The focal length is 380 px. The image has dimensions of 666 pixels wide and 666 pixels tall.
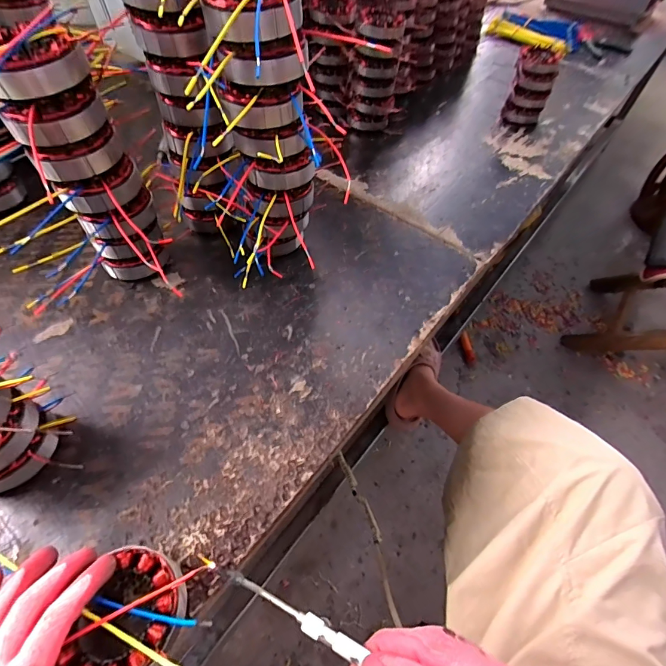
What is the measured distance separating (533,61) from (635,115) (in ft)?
4.637

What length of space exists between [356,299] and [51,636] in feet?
1.393

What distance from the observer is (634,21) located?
1227mm

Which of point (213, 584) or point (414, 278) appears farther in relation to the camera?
point (414, 278)

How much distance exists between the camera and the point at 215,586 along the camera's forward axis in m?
0.325

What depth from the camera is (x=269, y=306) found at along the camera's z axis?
50.8 centimetres

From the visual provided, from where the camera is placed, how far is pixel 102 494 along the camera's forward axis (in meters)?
0.358

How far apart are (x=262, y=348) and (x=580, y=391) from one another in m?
1.005

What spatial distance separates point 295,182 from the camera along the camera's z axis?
475 mm

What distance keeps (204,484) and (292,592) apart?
0.567m

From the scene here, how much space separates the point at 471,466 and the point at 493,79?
0.952m

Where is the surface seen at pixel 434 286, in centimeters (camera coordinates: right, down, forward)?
(14.6, -6.7, 54.2)

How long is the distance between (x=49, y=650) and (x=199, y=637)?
471 mm

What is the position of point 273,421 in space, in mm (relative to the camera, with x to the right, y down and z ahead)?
(-65, 97, 412)

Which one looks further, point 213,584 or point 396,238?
point 396,238

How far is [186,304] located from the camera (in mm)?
503

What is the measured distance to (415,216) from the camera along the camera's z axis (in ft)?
2.067

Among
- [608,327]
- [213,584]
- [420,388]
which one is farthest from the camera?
[608,327]

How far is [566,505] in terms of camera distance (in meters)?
0.442

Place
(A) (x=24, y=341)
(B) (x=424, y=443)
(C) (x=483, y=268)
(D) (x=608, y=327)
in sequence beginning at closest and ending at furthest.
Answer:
(A) (x=24, y=341), (C) (x=483, y=268), (B) (x=424, y=443), (D) (x=608, y=327)

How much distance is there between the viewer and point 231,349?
465mm

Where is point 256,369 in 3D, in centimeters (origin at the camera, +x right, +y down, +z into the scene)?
(-9.0, 4.3, 44.9)

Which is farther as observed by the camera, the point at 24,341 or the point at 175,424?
the point at 24,341
